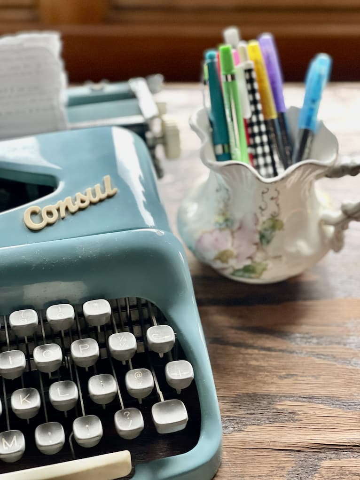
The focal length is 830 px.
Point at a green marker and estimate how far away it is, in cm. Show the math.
Location: (233, 106)
Opposite edges: (223, 45), (241, 161)
Size in pixels = sqrt((241 - 223)^2 + (161 - 45)^2) = 117 px
Real size ≈ 8.0 cm
Distance = focal length * real size / size in pixels = 830 * 8.0 / 117 = 56.8 cm
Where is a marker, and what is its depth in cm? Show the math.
Location: (277, 90)
Opposite edges: (266, 33), (290, 163)
Size in pixels = sqrt((290 - 266)^2 + (163 - 33)^2) = 132 px
Real size ≈ 9.3 cm
Distance = focal length * real size / size in pixels = 830 * 9.3 / 132 = 58.5 cm
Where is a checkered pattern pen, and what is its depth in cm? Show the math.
Location: (260, 132)
Opposite edges: (246, 67), (269, 177)
Size in pixels = sqrt((269 - 246)^2 + (177 - 67)^2) = 112 px
Real size ≈ 7.9 cm
Distance = focal length * real size / size in pixels = 830 * 7.9 / 112 = 58.5 cm
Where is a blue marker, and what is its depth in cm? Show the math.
Location: (311, 104)
Opposite edges: (299, 161), (323, 53)
Size in pixels = sqrt((323 - 299)^2 + (161 - 53)^2) = 111 px
Real size ≈ 7.5 cm
Distance = focal length * real size / size in pixels = 830 * 7.5 / 111 = 56.1 cm
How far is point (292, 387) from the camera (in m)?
0.551
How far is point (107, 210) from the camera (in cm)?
54.3
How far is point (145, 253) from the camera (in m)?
0.524
